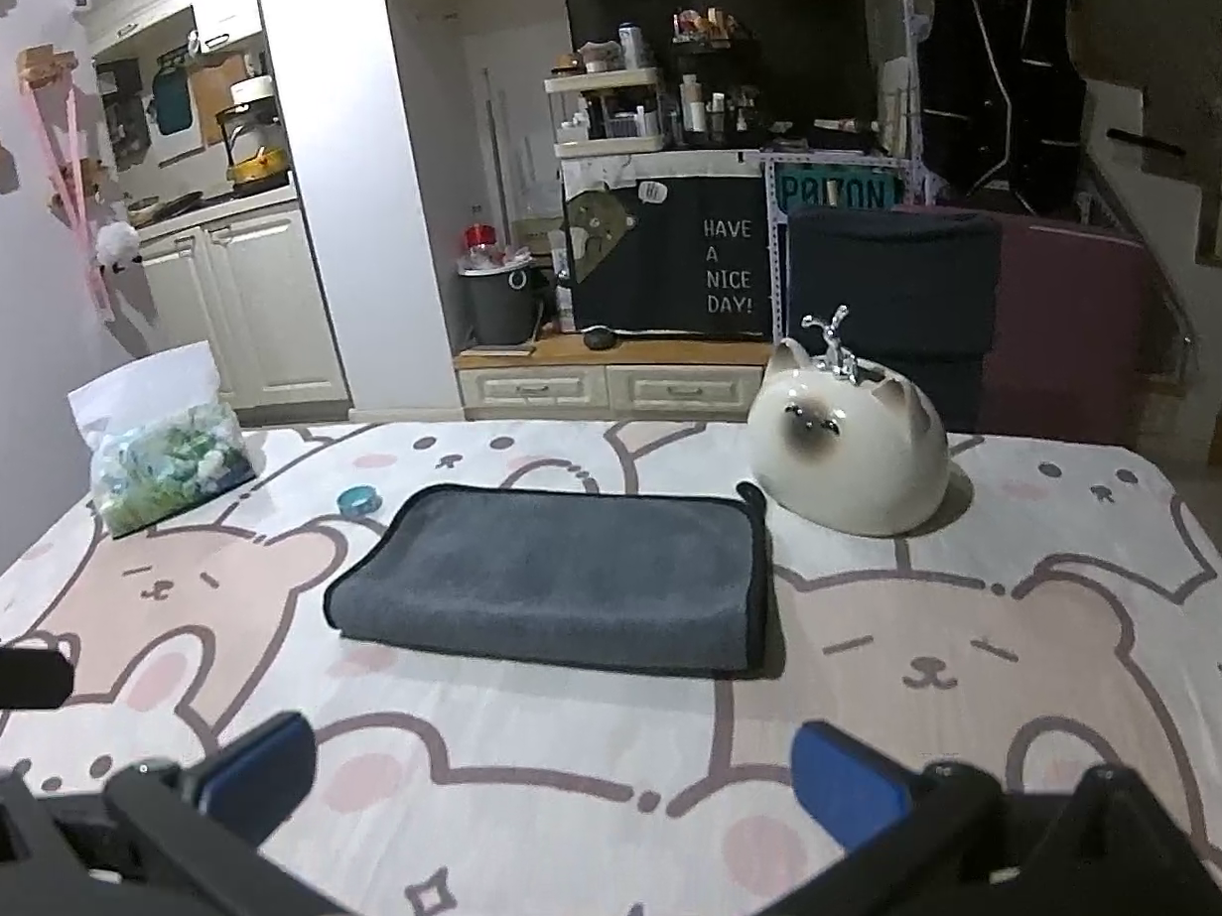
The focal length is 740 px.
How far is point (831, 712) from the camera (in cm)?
40.8
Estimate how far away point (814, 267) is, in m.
1.122
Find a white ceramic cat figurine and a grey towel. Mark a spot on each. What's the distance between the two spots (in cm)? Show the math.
White ceramic cat figurine: pixel (845, 437), depth ≈ 50.7 cm
Grey towel: pixel (586, 581), depth ≈ 52.0 cm
Gap across the image ≈ 21.7 cm
Depth gap = 52.0 − 50.7 = 1.3 cm
Total distance = √(gap across the image² + depth gap²) = √(21.7² + 1.3²) = 21.7 cm
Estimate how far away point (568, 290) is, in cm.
232.5
